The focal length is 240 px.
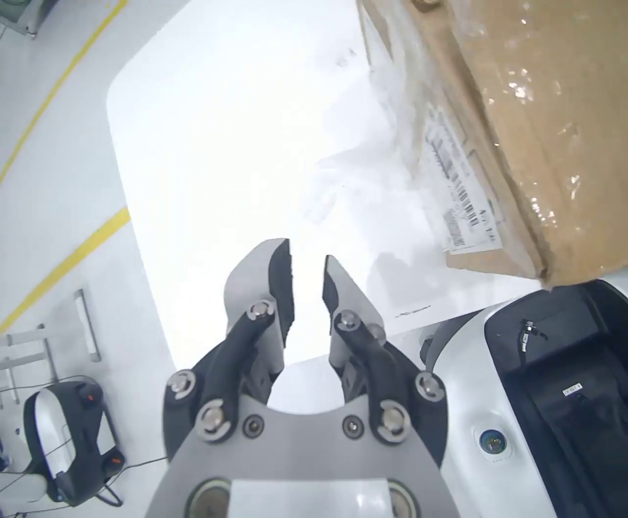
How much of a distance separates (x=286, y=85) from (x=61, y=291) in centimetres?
217.5

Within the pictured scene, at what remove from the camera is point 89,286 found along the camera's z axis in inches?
56.26

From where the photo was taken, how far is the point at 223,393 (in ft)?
0.211

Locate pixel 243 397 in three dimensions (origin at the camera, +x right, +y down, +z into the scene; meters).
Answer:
(-0.018, 0.039, 0.066)

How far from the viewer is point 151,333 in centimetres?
123.7

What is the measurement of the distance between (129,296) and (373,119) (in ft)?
5.046

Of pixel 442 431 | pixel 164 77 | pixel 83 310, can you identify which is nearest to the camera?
pixel 442 431

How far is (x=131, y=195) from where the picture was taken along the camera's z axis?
38.9cm

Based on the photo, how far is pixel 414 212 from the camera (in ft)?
0.792

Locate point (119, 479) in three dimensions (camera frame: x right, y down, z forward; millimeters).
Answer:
(-1212, 1429, 1358)

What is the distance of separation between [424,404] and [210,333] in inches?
12.83

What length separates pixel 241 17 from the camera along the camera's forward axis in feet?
1.019

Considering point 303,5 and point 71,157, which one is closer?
point 303,5

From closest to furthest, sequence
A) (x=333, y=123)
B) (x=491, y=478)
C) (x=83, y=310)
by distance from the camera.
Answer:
(x=333, y=123)
(x=491, y=478)
(x=83, y=310)

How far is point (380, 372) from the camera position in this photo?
7.0 cm

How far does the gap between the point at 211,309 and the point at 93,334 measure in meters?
1.693

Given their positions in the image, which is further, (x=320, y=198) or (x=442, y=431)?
(x=320, y=198)

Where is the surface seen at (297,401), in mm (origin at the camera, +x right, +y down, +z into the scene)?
(-38, 581, 945)

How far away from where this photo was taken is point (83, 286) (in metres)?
1.449

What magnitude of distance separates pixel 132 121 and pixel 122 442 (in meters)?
1.875

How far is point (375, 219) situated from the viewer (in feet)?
0.837

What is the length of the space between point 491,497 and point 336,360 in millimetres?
689

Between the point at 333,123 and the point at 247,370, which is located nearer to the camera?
the point at 247,370
